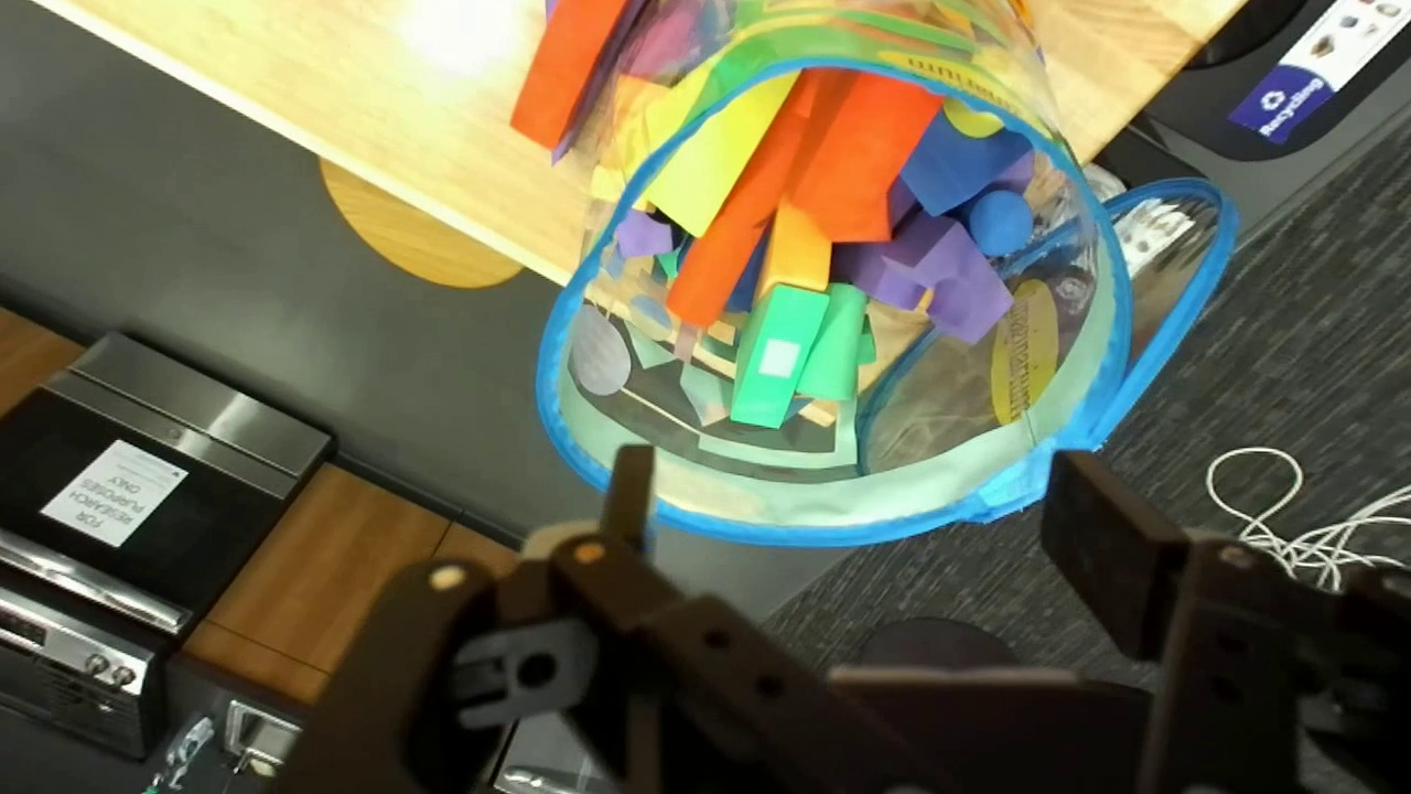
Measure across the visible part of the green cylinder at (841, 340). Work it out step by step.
Actual span: about 8.1 cm
Endpoints: (822, 399), (858, 289)
Apparent span = sqrt((858 - 822)^2 + (399 - 289)^2) = 116 px
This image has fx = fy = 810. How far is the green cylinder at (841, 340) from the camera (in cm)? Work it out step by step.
Depth = focal length * actual span / apparent span = 810 * 8.1 / 116 = 56.6 cm
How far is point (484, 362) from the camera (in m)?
2.322
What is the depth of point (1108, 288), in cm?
34.2
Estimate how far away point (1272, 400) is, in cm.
182.3
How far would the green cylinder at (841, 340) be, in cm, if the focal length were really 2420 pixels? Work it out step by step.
Depth = focal length * actual span / apparent span = 2420 * 8.1 / 116 = 169.0 cm
